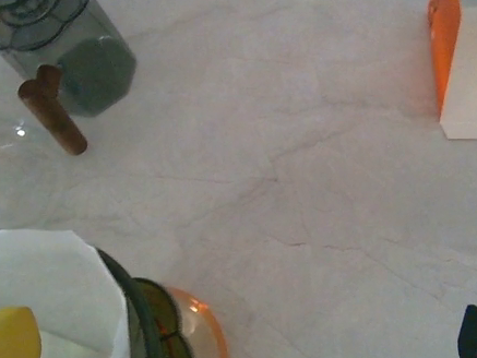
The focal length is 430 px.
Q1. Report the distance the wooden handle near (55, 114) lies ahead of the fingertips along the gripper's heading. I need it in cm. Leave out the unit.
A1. 23.2

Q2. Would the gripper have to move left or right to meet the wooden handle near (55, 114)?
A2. left

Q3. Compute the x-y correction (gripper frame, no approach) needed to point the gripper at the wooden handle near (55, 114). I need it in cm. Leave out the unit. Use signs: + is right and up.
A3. [-14.1, -3.2]

